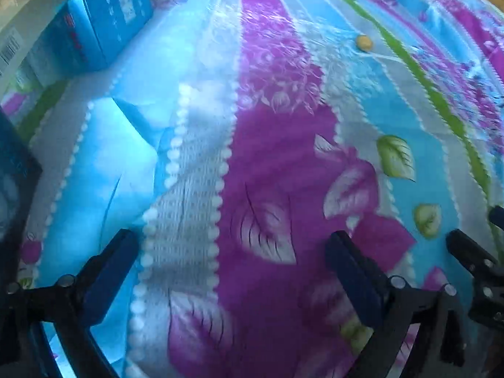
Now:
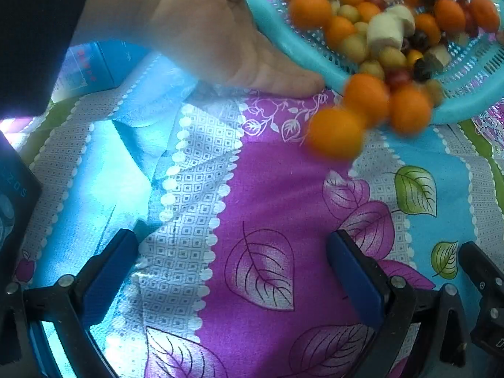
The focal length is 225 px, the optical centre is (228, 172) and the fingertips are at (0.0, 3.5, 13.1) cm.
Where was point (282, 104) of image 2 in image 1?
[270, 80]
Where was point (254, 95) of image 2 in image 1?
[244, 73]
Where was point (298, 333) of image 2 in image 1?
[303, 283]
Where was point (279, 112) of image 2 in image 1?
[268, 86]
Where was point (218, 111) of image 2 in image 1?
[212, 90]
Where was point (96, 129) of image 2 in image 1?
[96, 107]
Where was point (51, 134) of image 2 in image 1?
[46, 114]
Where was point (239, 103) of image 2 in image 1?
[231, 81]
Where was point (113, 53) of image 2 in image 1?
[103, 31]
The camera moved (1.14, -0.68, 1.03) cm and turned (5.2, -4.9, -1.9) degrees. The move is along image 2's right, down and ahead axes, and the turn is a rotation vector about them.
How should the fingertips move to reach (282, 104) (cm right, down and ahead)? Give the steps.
Same point in image 1: (270, 80)
Lens distortion: too large to triangulate
Depth by eye ≈ 14.1 cm
Right of the camera ≈ 3.6 cm
Down from the camera ≈ -4.5 cm
From the fingertips = (right, down, depth) − fingertips = (3.6, -4.5, 14.1) − (0.0, 3.5, 13.1) = (3.6, -8.0, 1.0) cm
If I closed now, would that point be between the fingertips? no
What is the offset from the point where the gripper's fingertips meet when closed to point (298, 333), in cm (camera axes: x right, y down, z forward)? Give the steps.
Same point in image 1: (303, 283)
Lens distortion: too large to triangulate
Depth by eye ≈ 7.3 cm
Right of the camera ≈ 3.0 cm
Down from the camera ≈ 6.8 cm
From the fingertips = (right, down, depth) − fingertips = (3.0, 6.8, 7.3) − (0.0, 3.5, 13.1) = (3.0, 3.3, -5.8) cm
If I closed now, would that point be between the fingertips? no
